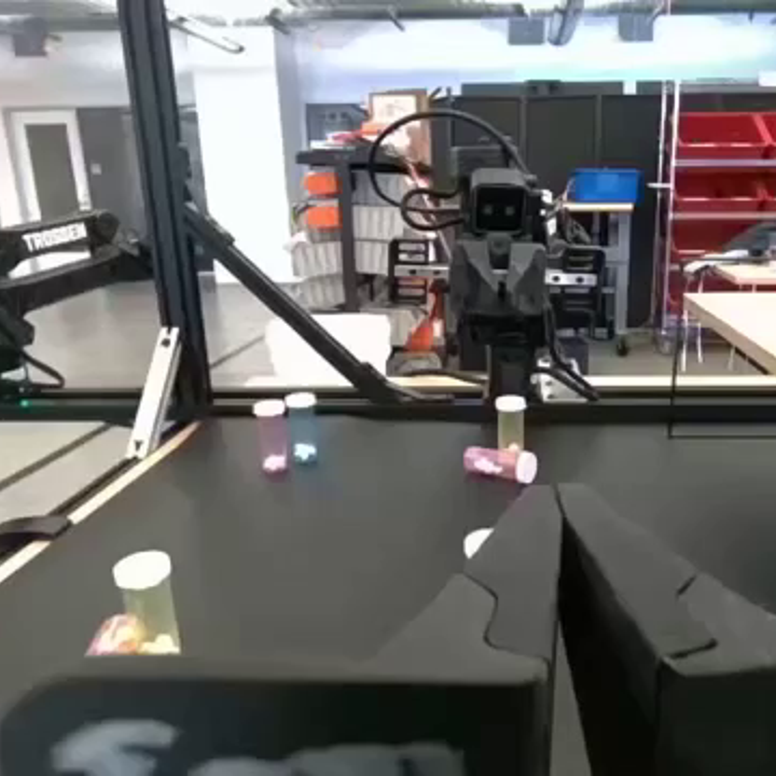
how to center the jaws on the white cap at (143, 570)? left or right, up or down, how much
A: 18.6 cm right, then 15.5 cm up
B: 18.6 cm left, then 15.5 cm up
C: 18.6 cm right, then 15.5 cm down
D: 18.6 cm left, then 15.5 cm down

D

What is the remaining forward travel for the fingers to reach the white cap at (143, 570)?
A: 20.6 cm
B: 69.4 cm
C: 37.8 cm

A

